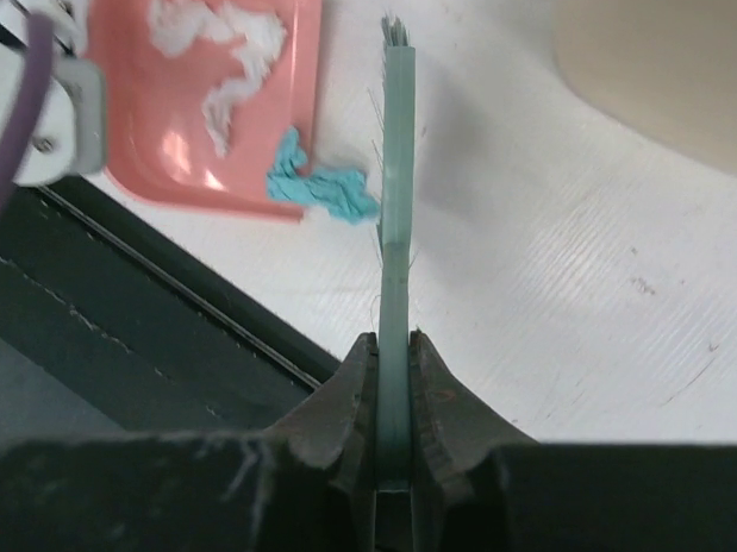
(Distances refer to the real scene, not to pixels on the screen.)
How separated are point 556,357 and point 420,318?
0.316 ft

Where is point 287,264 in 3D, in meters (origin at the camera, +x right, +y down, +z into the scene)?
(-0.058, -0.008, 0.375)

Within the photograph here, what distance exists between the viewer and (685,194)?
0.997ft

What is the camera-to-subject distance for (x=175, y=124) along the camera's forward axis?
1.176 feet

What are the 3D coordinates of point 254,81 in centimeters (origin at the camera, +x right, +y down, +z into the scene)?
(-7.6, -13.0, 34.8)

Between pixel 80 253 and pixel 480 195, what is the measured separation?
31.4 centimetres

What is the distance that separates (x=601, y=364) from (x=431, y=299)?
0.403 ft

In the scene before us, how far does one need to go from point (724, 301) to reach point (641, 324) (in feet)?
0.169

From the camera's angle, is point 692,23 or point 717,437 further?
point 717,437

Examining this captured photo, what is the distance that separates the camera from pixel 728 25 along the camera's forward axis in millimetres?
281

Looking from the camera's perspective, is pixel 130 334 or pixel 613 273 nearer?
pixel 613 273

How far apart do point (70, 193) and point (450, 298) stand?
0.305m

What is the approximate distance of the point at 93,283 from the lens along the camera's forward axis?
0.420 m

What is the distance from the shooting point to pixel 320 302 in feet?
1.229

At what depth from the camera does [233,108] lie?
1.164ft

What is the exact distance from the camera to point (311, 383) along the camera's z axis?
0.396 meters

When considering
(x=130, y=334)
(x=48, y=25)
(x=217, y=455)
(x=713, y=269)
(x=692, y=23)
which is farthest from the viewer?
(x=130, y=334)

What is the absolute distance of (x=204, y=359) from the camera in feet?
1.344

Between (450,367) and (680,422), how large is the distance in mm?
159

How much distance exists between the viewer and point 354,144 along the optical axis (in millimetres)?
346

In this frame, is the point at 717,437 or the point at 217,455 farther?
the point at 717,437

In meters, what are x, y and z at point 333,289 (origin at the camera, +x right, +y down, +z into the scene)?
(-0.024, 0.010, 0.370)

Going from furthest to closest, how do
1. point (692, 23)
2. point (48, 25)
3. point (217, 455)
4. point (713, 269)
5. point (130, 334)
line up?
point (130, 334)
point (713, 269)
point (692, 23)
point (48, 25)
point (217, 455)
